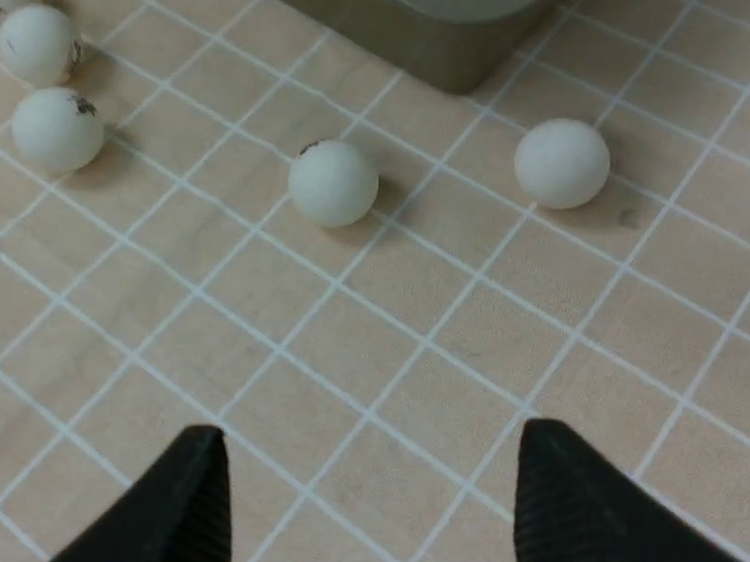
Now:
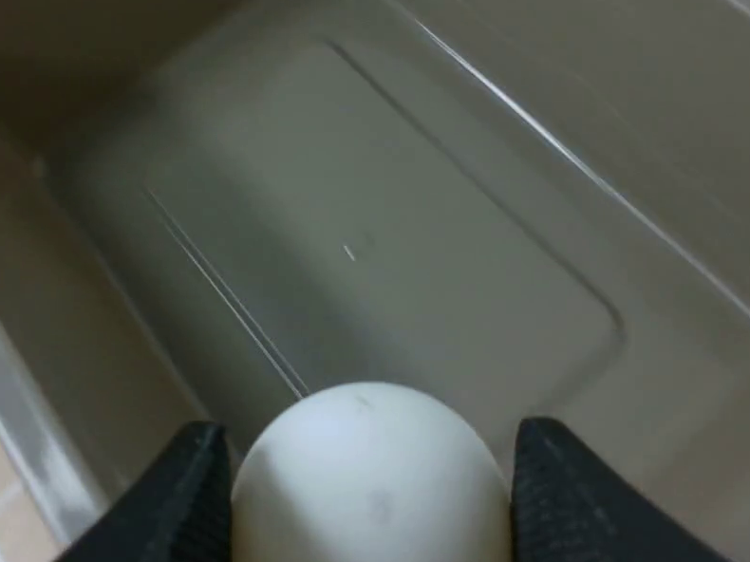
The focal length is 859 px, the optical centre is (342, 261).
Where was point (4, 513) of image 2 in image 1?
[187, 79]
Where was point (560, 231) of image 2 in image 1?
out of view
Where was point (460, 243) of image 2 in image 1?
out of view
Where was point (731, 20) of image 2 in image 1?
out of view
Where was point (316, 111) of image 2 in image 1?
out of view
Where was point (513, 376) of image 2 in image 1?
out of view
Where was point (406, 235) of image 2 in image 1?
out of view
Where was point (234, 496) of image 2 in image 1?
on the gripper
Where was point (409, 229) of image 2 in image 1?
out of view
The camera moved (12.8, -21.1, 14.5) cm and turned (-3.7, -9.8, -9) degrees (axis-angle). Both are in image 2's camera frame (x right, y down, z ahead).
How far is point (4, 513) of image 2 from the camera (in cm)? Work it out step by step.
In image 1: (187, 79)
Lens distortion: small
Corrected for the turn = (187, 79) rotated by (3.7, 9.8, 9) degrees = (368, 12)
Parallax in y = 12 - 513 = -501 px
Pixels from centre = 12 - 261 = -249 px
Depth = (focal length * move down - pixels from centre * move ahead) / parallax = (859 * (-21.1) - (-249) * 14.5) / (-501) = (-18124.9 - (-3610.5)) / (-501) = -14514.4 / (-501) = 29.0 cm
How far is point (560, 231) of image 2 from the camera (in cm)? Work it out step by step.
In image 1: out of view, so can't triangulate
Estimated depth: about 30.4 cm
